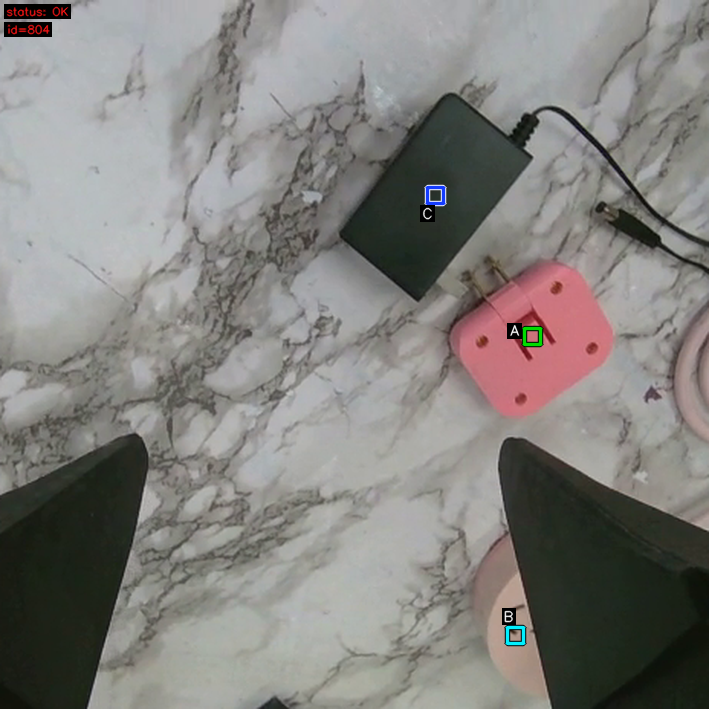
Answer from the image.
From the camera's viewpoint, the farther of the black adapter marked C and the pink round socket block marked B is the pink round socket block.
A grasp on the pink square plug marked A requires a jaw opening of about 64 millimetres.
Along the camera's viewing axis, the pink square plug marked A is 271 millimetres out.
